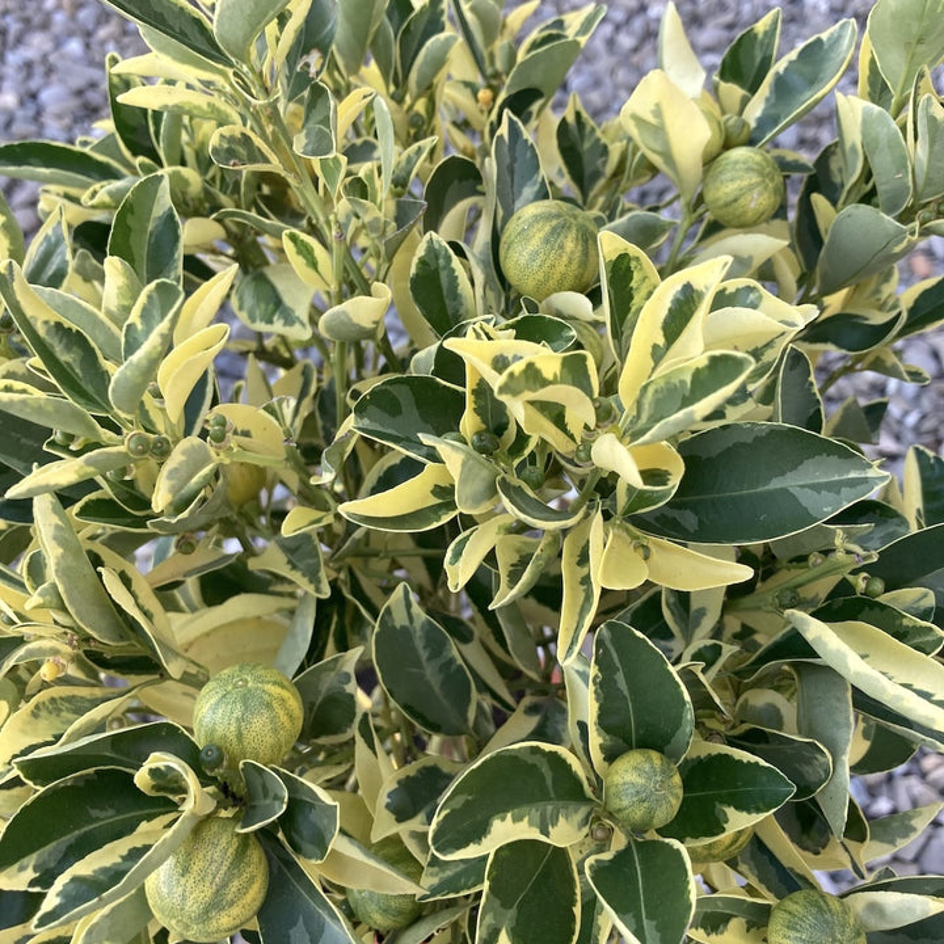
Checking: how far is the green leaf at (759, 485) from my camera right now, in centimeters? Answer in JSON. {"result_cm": 37.9}
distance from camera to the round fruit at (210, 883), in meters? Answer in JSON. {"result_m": 0.373}
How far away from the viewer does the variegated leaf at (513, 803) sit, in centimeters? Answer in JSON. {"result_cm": 38.8}
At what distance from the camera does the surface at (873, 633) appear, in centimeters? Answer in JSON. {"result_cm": 39.7}
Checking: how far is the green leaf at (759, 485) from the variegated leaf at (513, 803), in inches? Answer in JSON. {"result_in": 4.2}
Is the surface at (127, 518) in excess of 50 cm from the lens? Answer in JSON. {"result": false}
